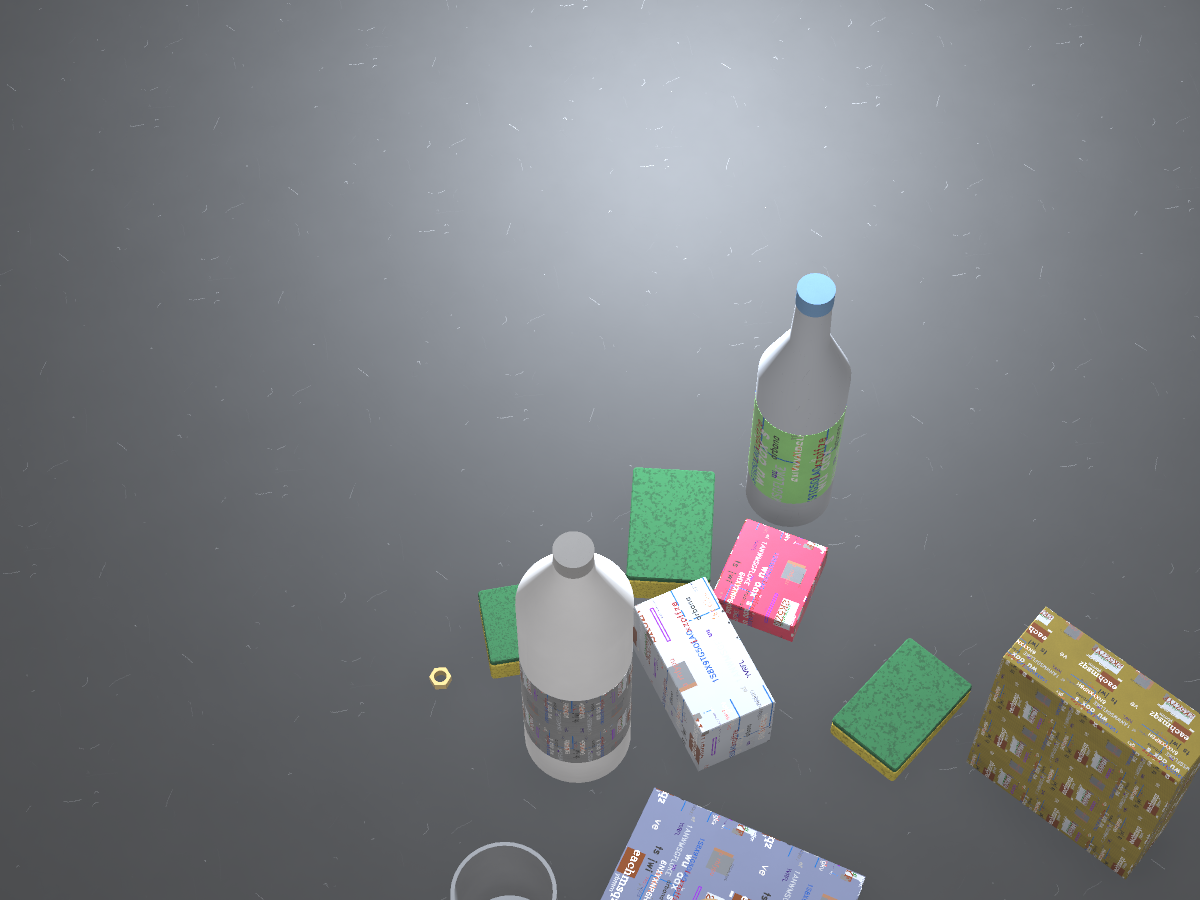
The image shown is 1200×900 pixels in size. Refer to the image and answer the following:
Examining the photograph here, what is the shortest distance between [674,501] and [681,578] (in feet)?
0.249

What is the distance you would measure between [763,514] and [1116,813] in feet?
1.354

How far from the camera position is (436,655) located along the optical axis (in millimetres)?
1850

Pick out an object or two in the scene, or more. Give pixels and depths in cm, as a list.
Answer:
- bottle (575, 660): 159.8 cm

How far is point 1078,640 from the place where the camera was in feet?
5.386

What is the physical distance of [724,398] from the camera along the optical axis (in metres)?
1.988

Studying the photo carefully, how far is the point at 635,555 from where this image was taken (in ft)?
6.095

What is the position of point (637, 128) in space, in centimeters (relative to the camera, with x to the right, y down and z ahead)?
(3.7, -31.8, 215.8)

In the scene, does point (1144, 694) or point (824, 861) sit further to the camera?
point (824, 861)

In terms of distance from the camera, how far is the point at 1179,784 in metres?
1.589

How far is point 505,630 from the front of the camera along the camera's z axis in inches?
71.90

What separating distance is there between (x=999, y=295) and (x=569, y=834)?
2.199 ft

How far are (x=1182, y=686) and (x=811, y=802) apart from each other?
33.4cm

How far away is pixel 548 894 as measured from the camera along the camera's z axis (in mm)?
1678

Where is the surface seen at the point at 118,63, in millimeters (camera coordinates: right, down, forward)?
(-487, -391, 2204)

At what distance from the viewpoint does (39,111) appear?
217.0 centimetres

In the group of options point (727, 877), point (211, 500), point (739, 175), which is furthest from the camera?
point (739, 175)

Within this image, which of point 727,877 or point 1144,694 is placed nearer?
point 1144,694
